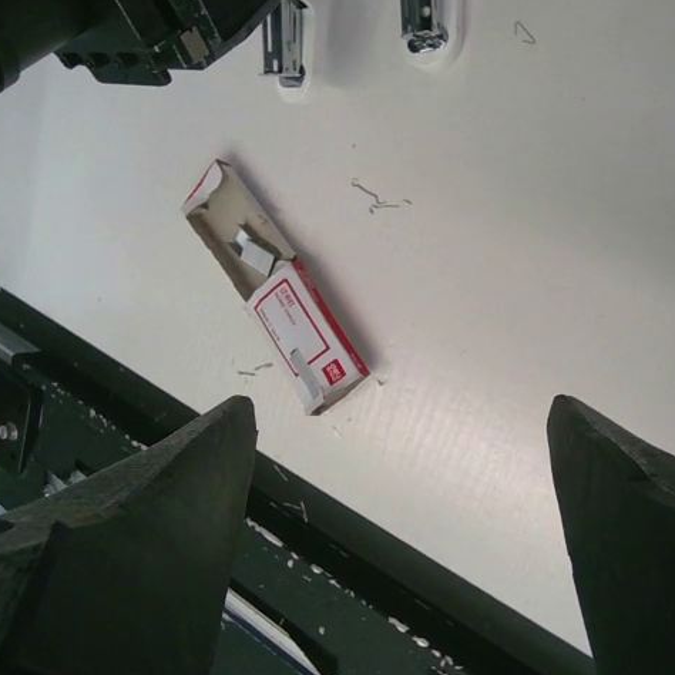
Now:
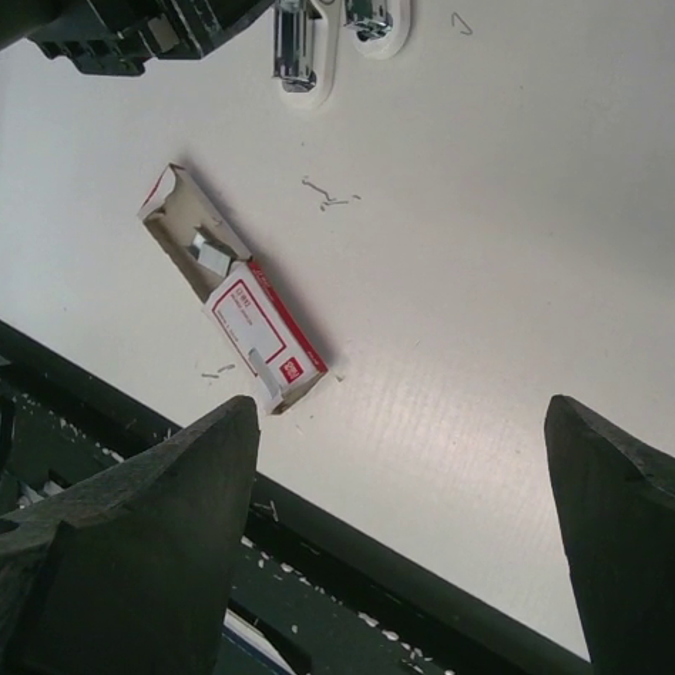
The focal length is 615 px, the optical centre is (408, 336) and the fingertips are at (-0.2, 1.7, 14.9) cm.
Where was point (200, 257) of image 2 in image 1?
[242, 254]
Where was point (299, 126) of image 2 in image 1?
[350, 129]
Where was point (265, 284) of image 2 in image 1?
[310, 284]
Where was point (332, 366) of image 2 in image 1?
[374, 369]
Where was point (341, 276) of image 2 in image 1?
[387, 280]
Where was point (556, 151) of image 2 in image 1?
[611, 164]
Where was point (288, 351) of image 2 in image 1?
[331, 352]
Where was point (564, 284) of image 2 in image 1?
[615, 296]
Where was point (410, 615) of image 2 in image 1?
[440, 622]
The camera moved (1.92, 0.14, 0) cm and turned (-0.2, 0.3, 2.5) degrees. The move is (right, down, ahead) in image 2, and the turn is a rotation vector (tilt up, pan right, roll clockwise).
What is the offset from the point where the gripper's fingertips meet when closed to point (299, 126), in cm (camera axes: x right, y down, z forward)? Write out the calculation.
In image 1: (350, 129)
Lens distortion: small
Without the rotation = (350, 129) rotated by (0.2, -0.3, -2.5) degrees = (338, 129)
Disparity in x = 338 - 299 = 39 px
Pixels from centre = 338 - 408 = -70 px
Depth = (focal length × move right - pixels from centre × move ahead) / disparity = (615 × 1.92 - (-70) × 0) / 39 = (1180.8 - 0) / 39 = 1180.8 / 39 = 30.3 cm
Right of the camera = (x - centre x) × depth / focal length = (299 - 408) × 30.3 / 615 = -5.4 cm
Down from the camera = (y - centre y) × depth / focal length = (126 - 336) × 30.3 / 615 = -10.3 cm
Offset = (right, down, depth) - fingertips = (-5.4, -10.3, 30.3) - (-0.2, 1.7, 14.9) = (-5.2, -12.0, 15.4) cm
Between the fingers? no
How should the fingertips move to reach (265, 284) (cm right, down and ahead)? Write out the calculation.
In image 1: (310, 284)
Lens distortion: small
Without the rotation = (310, 284) rotated by (0.2, -0.3, -2.5) degrees = (304, 286)
Disparity in x = 304 - 265 = 39 px
Pixels from centre = 304 - 408 = -104 px
Depth = (focal length × move right - pixels from centre × move ahead) / disparity = (615 × 1.92 - (-104) × 0) / 39 = (1180.8 - 0) / 39 = 1180.8 / 39 = 30.3 cm
Right of the camera = (x - centre x) × depth / focal length = (265 - 408) × 30.3 / 615 = -7.0 cm
Down from the camera = (y - centre y) × depth / focal length = (284 - 336) × 30.3 / 615 = -2.6 cm
Offset = (right, down, depth) - fingertips = (-7.0, -2.6, 30.3) - (-0.2, 1.7, 14.9) = (-6.8, -4.3, 15.4) cm
Between the fingers? no
